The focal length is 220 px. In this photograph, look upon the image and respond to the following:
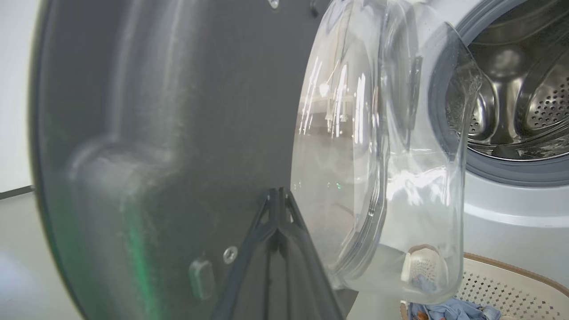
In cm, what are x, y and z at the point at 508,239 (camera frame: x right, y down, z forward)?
(43.5, 16.3, 40.5)

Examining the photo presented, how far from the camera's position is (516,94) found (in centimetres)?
54.2

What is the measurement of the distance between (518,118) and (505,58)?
171 mm

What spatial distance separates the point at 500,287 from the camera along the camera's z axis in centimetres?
41.6

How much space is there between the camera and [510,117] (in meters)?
0.57

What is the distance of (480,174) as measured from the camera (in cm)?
39.9

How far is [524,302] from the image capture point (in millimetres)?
393

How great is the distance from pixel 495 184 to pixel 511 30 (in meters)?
0.39

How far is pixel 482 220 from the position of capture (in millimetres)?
417

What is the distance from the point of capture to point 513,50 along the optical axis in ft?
1.65

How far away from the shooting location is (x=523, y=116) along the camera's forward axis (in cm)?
55.8

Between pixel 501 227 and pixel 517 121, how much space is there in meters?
0.36

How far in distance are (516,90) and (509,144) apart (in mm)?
161

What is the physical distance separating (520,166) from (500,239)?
0.499 feet

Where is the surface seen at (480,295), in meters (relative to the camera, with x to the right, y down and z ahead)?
(0.420, 0.299, 0.446)

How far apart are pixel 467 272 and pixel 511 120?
439 millimetres

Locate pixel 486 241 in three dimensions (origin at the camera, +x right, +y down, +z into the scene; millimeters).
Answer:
(411, 176, 431)

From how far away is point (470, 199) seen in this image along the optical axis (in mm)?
428
